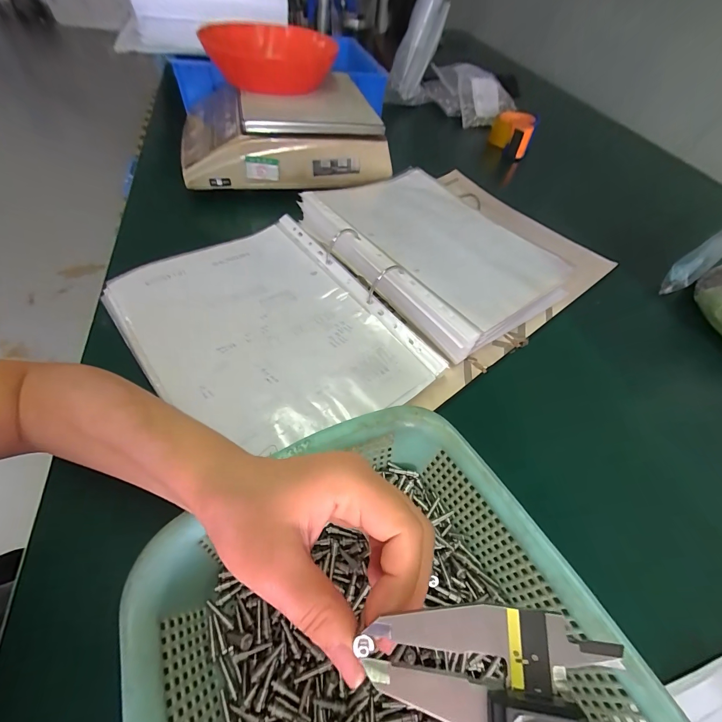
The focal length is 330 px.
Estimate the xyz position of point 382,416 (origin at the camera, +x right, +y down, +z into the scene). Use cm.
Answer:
(1.6, 4.2, 24.5)

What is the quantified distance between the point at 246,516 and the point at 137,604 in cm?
9.0

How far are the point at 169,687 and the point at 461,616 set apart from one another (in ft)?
0.501

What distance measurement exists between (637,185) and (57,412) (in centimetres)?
144.7

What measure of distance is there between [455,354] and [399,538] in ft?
0.820

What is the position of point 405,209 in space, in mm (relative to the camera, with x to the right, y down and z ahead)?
(66, -226, 483)

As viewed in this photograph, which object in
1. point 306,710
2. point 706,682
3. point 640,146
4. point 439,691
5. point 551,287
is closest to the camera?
point 439,691

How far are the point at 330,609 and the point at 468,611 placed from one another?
0.173ft

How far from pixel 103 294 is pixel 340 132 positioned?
14.87 inches

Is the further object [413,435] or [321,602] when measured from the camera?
[413,435]

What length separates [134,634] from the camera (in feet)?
0.521

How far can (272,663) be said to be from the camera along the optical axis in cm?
19.7

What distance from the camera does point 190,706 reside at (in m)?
0.169

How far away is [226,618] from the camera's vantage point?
0.701 ft

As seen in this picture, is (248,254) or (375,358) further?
(248,254)

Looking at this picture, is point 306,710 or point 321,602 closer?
point 321,602

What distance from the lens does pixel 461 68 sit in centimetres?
82.5

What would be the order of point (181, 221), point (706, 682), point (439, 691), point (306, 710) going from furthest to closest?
point (181, 221)
point (706, 682)
point (306, 710)
point (439, 691)

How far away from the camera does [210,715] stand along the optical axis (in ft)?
0.592

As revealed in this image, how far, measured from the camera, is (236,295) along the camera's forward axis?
0.366 meters

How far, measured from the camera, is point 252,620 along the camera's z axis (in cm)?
21.3

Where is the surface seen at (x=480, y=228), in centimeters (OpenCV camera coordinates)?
(16.9, -18.7, 46.2)

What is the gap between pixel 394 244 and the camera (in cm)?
41.7
